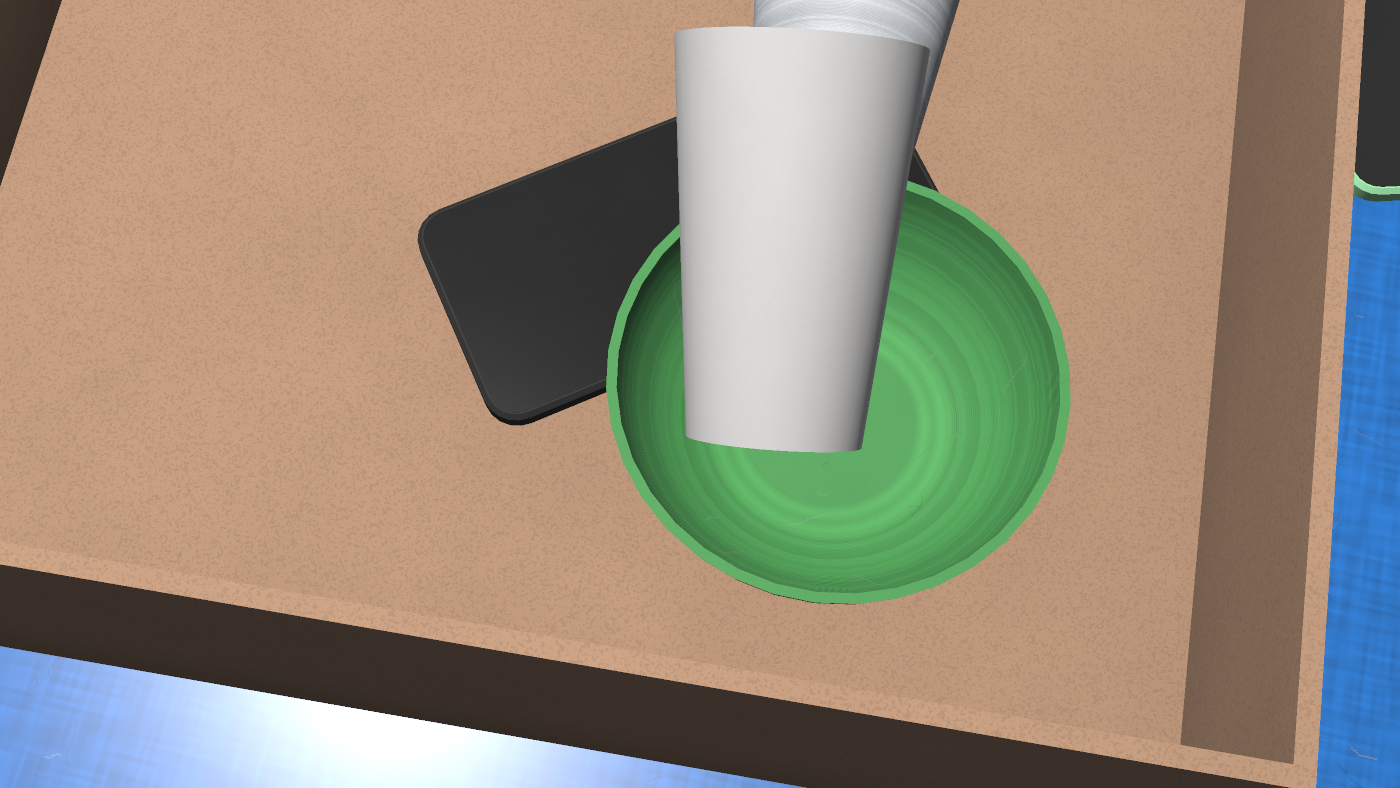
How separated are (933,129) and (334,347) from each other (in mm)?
205

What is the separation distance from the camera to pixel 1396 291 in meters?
0.610

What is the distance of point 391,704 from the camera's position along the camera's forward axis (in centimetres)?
54.5

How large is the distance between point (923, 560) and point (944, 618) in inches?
1.09

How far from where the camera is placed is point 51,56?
63.4 centimetres

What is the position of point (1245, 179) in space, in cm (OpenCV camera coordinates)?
(16.9, -6.7, 59.6)

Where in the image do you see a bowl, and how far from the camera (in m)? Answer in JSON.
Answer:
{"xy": [924, 438], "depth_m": 0.582}

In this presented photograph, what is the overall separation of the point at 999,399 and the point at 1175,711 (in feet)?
0.342

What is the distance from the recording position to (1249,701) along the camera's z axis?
0.488 metres

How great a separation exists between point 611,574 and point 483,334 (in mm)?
84

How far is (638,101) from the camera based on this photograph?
629 mm

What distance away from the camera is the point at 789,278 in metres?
0.500

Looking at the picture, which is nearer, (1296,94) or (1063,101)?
(1296,94)

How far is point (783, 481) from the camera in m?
0.578

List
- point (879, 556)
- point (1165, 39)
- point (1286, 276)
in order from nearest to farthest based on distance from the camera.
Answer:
point (1286, 276) < point (879, 556) < point (1165, 39)

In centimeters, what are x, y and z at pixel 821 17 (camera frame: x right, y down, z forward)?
(3.6, -11.0, 56.4)

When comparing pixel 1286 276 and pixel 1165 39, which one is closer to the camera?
pixel 1286 276

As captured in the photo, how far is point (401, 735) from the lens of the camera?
22.06 inches
